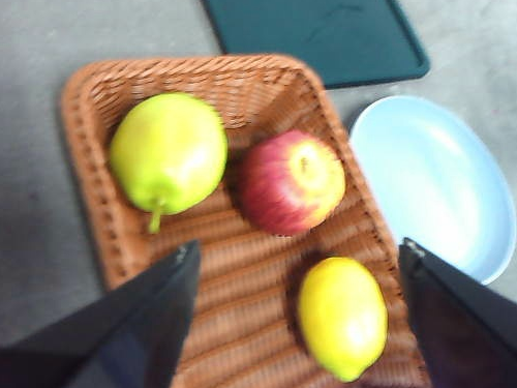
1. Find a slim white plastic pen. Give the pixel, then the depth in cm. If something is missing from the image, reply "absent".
absent
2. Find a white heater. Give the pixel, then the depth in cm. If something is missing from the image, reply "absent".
absent
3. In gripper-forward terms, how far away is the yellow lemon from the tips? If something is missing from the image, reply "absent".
around 13.0 cm
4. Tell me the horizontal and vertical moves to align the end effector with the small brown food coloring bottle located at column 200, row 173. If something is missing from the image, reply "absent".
absent
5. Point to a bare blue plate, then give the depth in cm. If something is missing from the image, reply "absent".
column 432, row 184, 49.0 cm
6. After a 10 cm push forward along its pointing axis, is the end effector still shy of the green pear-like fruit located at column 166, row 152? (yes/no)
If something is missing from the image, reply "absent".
yes
